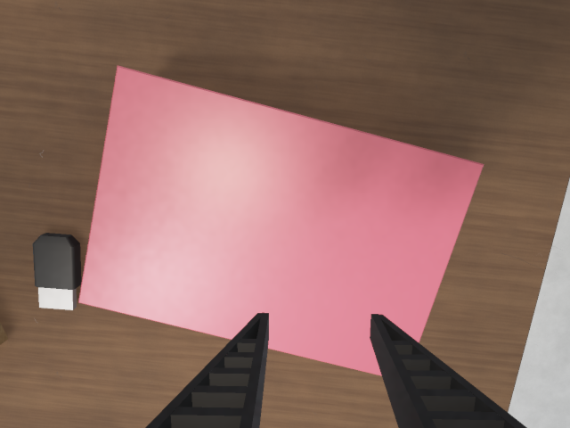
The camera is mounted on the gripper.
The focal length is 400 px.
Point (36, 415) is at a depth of 31.4 centimetres.
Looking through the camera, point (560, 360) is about 97.9 centimetres away.
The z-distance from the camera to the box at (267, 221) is 22.3 centimetres.
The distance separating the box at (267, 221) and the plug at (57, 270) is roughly 16.1 centimetres.
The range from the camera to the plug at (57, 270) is 27.7 centimetres.
